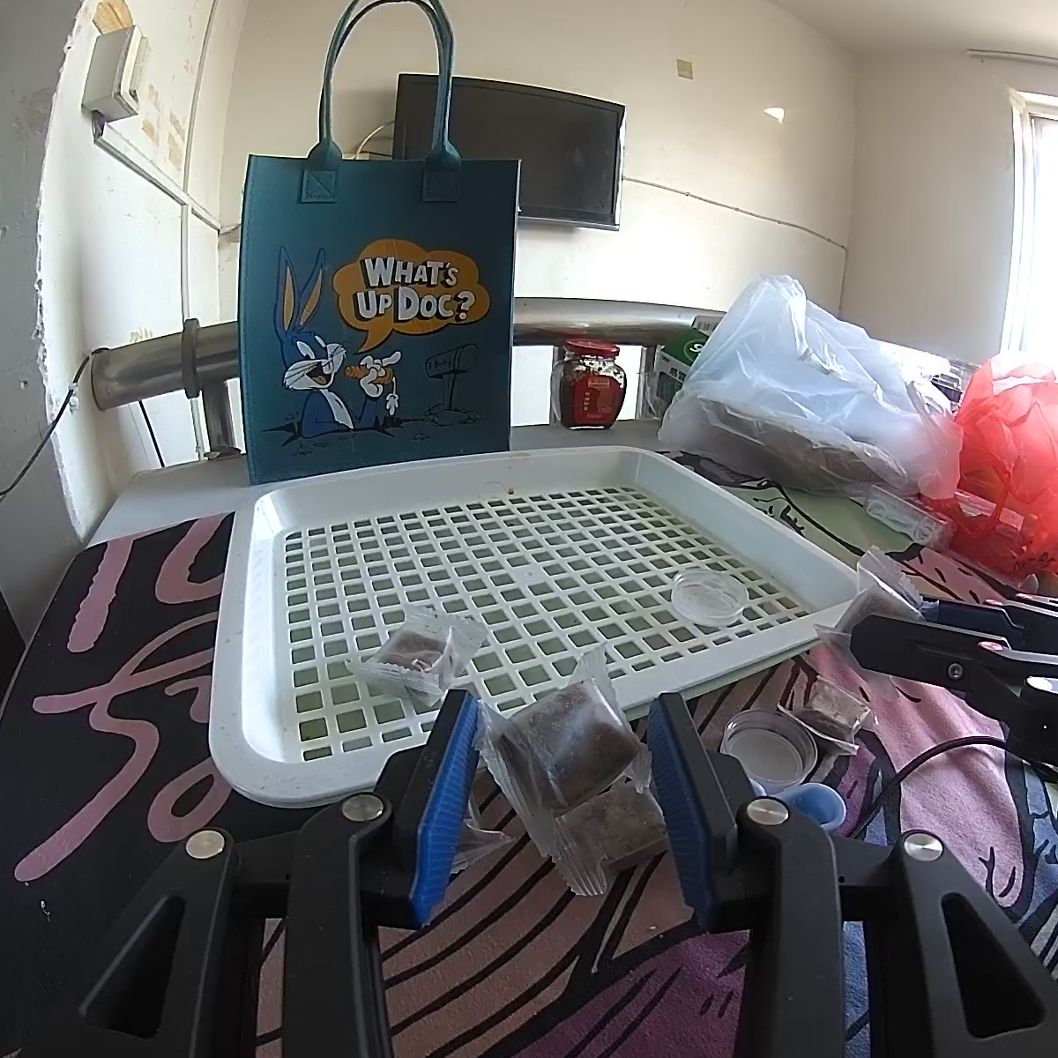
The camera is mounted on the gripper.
1. In this picture, how far from the camera is the white slotted tray?
(a) 8.8 cm (b) 32.5 cm (c) 16.9 cm
b
2. In this picture, how far from the camera is the red bag at pixel (1024, 510)?
(a) 18.6 cm (b) 35.0 cm
b
3. In this picture, how far from the camera is the wall-mounted television?
(a) 189.7 cm (b) 129.1 cm
b
4. In this picture, how far from the camera is the red-lidded jar at pixel (588, 378)?
(a) 26.9 cm (b) 5.8 cm (c) 12.5 cm (d) 57.9 cm
d
